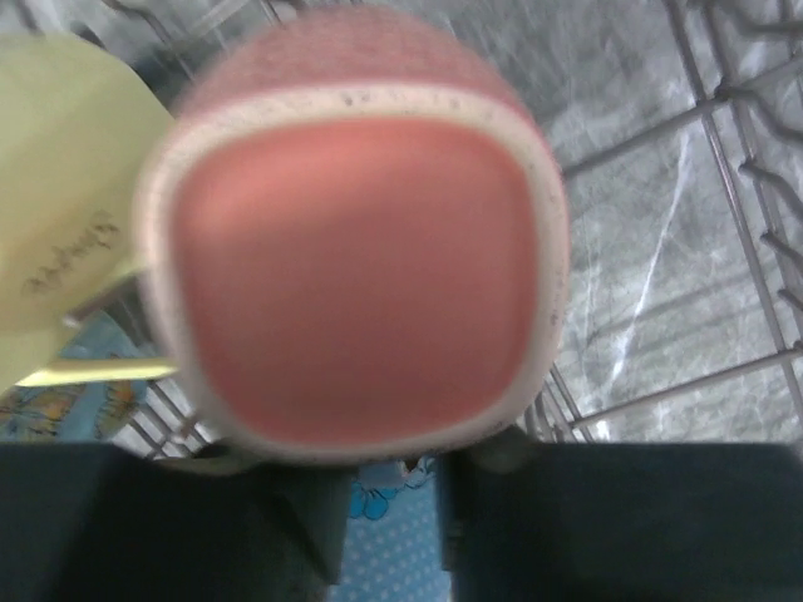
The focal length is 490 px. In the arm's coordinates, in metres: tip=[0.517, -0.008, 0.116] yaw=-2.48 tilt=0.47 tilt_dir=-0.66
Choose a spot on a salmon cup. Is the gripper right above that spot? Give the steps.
Salmon cup: pixel (358, 269)
Going straight down, the gripper lands at: (427, 255)
Error right in the picture ≈ 0.005 m (measured in the arm's xy plane; from this camera angle, the point appears left of the landing spot)
Error up in the picture ≈ 0.050 m (measured in the arm's xy plane; from this camera angle, the point appears below the landing spot)
Picture right, in the arm's axes = (cos(yaw), sin(yaw)) = (cos(-2.48), sin(-2.48)) = (-0.789, -0.614)
Picture up, in the arm's axes = (-sin(yaw), cos(yaw)) = (0.614, -0.789)
Move = error right * picture right + error up * picture up = 0.005 * (-0.789, -0.614) + 0.050 * (0.614, -0.789) = (0.027, -0.043) m
Target = tip + move = (0.517, -0.008) + (0.027, -0.043) = (0.544, -0.051) m
Distance to move = sqrt(0.027^2 + (-0.043)^2) = 0.051 m
Lined up (within 0.02 m)? 0.051 >= 0.02, so no
